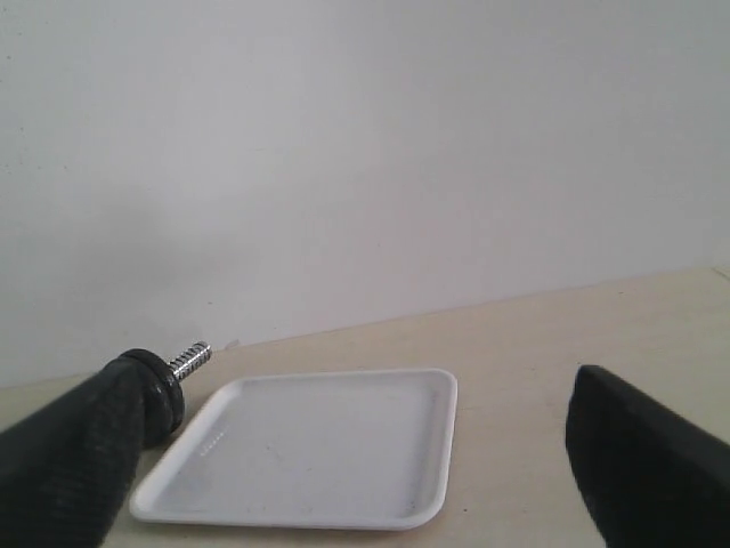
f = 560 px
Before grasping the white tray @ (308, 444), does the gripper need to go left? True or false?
true

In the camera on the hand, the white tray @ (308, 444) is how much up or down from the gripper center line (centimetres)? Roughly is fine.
down: 27

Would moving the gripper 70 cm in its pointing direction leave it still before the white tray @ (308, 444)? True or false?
false

